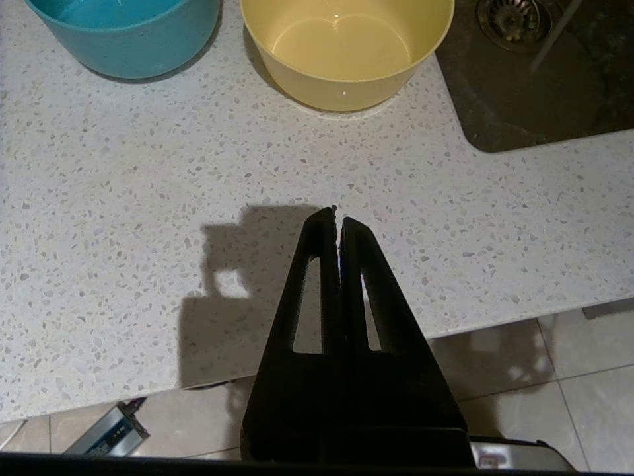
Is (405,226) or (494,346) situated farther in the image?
(494,346)

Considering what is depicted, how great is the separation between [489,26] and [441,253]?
0.571 feet

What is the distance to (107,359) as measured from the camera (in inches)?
8.97

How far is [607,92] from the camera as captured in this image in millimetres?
303

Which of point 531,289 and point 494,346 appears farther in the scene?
point 494,346

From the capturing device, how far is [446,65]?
30.2 cm

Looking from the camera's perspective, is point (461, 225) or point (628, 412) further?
point (628, 412)

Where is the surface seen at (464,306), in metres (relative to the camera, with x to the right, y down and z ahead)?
(0.084, 0.039, 0.251)

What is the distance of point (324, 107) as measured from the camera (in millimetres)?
277

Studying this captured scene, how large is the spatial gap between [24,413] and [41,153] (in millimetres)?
156

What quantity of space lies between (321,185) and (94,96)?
164 millimetres

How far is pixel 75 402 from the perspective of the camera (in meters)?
0.220

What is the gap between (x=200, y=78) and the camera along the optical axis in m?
0.289

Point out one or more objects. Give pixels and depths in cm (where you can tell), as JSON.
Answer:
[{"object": "blue bowl", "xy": [129, 33]}, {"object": "yellow bowl", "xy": [347, 50], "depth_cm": 30.1}]

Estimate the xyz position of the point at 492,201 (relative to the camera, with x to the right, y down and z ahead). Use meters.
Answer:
(0.110, -0.023, 0.277)

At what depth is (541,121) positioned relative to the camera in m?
0.293

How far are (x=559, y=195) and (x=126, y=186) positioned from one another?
10.68 inches

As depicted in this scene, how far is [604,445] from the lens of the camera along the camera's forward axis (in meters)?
0.976
